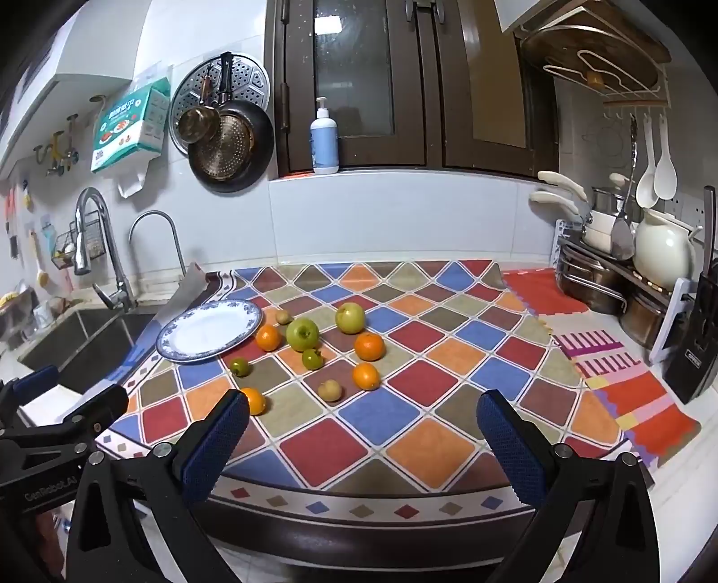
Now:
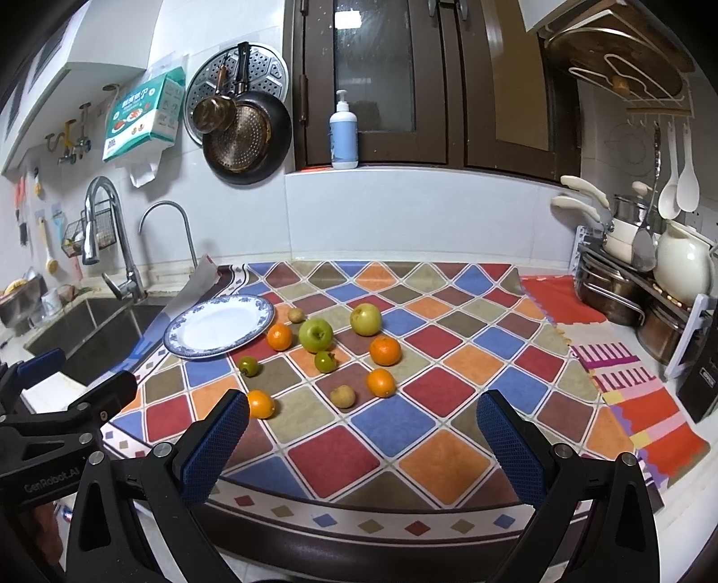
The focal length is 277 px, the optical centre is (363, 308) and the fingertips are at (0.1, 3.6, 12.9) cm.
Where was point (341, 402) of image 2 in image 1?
[328, 396]
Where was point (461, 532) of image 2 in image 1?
[449, 514]
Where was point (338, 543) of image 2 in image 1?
[331, 528]
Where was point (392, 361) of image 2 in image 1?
[376, 356]
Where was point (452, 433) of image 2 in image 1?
[436, 421]
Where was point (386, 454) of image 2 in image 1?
[373, 443]
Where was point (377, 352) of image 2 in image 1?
[361, 348]
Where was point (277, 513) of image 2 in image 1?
[272, 503]
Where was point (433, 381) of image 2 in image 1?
[417, 373]
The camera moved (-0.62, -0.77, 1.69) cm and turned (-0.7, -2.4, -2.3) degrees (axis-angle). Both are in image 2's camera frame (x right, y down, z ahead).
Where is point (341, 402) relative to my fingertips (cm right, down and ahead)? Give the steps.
In image 1: (328, 396)
Lens distortion: too large to triangulate
Estimated depth ≈ 29.2 cm
Right of the camera ≈ -2.4 cm
Down from the camera ≈ 10.4 cm
From the fingertips = (right, down, depth) - fingertips = (-2.4, 10.4, 29.2) - (0.1, 3.6, 12.9) = (-2.5, 6.8, 16.3) cm
If I closed now, would that point be between the fingertips? no
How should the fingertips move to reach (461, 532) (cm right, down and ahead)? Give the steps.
In image 1: (449, 514)
Lens distortion: too large to triangulate
Estimated depth ≈ 16.0 cm
Right of the camera ≈ 8.0 cm
Down from the camera ≈ 18.3 cm
From the fingertips = (right, down, depth) - fingertips = (8.0, 18.3, 16.0) - (0.1, 3.6, 12.9) = (7.9, 14.7, 3.1) cm
If I closed now, would that point be between the fingertips? no
